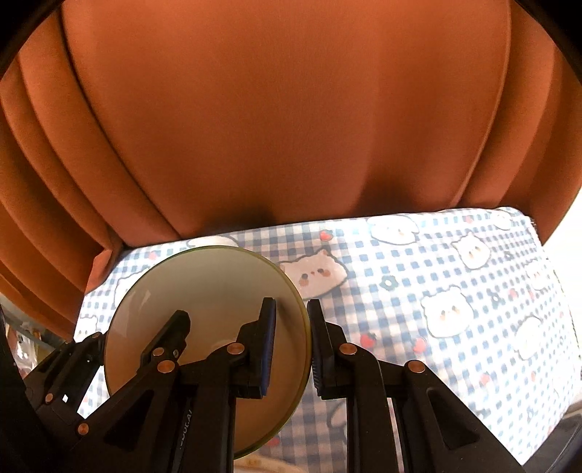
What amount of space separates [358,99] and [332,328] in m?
0.263

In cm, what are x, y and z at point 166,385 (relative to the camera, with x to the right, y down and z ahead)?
(-4.0, 4.4, 5.5)

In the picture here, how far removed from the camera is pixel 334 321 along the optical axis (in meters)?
0.290

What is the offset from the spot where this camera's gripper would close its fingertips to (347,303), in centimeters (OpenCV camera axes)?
(8.1, 4.0, 17.5)

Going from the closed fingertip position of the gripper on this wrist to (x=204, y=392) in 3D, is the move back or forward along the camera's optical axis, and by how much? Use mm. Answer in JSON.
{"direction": "back", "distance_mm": 74}

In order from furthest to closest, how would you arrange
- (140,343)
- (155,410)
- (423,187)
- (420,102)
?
(423,187) → (420,102) → (140,343) → (155,410)

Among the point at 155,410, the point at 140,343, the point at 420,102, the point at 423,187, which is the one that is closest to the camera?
the point at 155,410

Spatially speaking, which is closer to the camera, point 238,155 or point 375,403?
point 375,403

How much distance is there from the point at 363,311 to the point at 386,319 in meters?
0.037

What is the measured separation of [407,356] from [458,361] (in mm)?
88

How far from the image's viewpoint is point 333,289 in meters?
0.321

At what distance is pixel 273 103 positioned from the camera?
223mm

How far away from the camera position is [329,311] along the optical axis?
300mm

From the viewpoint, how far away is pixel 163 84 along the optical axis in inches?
6.86

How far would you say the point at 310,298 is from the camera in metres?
0.315

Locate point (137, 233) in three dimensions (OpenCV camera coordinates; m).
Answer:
(-0.291, -0.032, 0.358)

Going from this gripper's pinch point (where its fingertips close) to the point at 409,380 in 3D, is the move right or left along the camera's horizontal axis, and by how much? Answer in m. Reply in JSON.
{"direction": "right", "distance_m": 0.040}

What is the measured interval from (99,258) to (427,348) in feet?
1.922

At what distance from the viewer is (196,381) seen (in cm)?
6.4

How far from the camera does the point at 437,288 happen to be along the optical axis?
0.301 m

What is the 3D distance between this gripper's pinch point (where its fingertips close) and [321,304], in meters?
0.188

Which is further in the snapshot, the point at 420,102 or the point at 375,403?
the point at 420,102

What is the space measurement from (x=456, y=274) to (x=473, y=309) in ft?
0.232

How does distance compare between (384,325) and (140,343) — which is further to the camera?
(384,325)

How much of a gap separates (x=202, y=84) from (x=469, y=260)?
0.502 m

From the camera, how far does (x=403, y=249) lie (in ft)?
1.159

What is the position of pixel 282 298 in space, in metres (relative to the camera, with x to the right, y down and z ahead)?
(-0.004, 0.025, 0.116)
